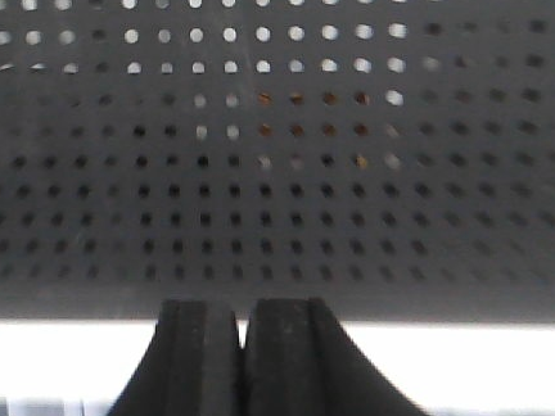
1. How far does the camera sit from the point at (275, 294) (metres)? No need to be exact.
It's about 0.35 metres away.
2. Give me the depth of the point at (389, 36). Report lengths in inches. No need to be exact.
I'd say 12 inches.
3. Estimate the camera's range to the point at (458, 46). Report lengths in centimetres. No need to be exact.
About 30 centimetres.
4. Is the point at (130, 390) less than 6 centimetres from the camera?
No
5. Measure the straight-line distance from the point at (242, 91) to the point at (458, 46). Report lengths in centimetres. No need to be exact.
I'd say 10 centimetres.
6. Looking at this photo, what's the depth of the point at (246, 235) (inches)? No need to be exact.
13 inches.
